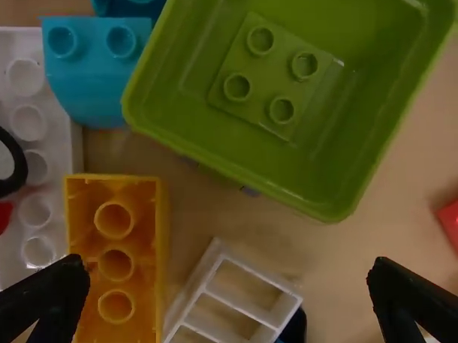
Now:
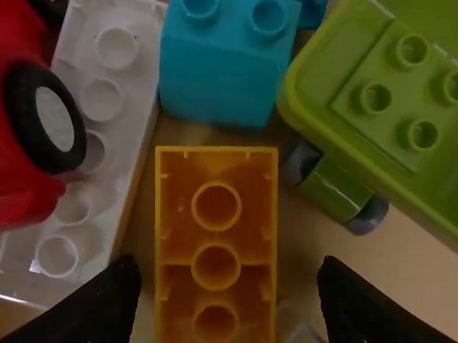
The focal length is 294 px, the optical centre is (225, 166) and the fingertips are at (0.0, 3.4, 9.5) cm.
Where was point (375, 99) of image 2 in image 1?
[239, 87]
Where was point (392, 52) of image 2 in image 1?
[246, 44]
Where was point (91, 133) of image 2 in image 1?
[31, 151]
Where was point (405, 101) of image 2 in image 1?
[264, 84]
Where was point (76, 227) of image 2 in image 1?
[45, 227]
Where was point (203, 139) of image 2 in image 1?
[124, 142]
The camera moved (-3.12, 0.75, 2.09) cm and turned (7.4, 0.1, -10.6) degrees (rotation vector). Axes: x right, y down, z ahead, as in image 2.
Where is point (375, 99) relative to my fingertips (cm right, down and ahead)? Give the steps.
Match in image 1: (239, 87)
Lens distortion: small
With the camera's turn undone = (239, 87) rotated by (-7.4, -0.1, 10.6) degrees = (249, 130)
Shift in x = 249 − 375 = -126 px
Pixels from centre = 249 − 225 = 24 px
Depth = (focal length × move right − pixels from centre × move ahead) / shift = (294 × (-3.12) − 24 × 2.09) / (-126) = (-917.28 − 50.16) / (-126) = -967.44 / (-126) = 7.7 cm
Right of the camera = (x − centre x) × depth / focal length = (375 − 225) × 7.7 / 294 = 3.9 cm
Down from the camera = (y − centre y) × depth / focal length = (99 − 166) × 7.7 / 294 = -1.8 cm
From the fingertips = (right, down, depth) − fingertips = (3.9, -1.8, 7.7) − (0.0, 3.4, 9.5) = (3.9, -5.2, -1.8) cm
Would the fingertips close on that exact spot? no
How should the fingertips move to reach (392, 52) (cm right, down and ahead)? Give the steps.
Match in image 1: (246, 44)
Lens distortion: small
With the camera's turn undone = (246, 44) rotated by (-7.4, -0.1, 10.6) degrees = (262, 92)
Shift in x = 262 − 392 = -130 px
Pixels from centre = 262 − 225 = 37 px
Depth = (focal length × move right − pixels from centre × move ahead) / shift = (294 × (-3.12) − 37 × 2.09) / (-130) = (-917.28 − 77.33) / (-130) = -994.61 / (-130) = 7.7 cm
Right of the camera = (x − centre x) × depth / focal length = (392 − 225) × 7.7 / 294 = 4.4 cm
Down from the camera = (y − centre y) × depth / focal length = (52 − 166) × 7.7 / 294 = -3.0 cm
From the fingertips = (right, down, depth) − fingertips = (4.4, -3.0, 7.7) − (0.0, 3.4, 9.5) = (4.4, -6.4, -1.8) cm
Would the fingertips close on that exact spot? no
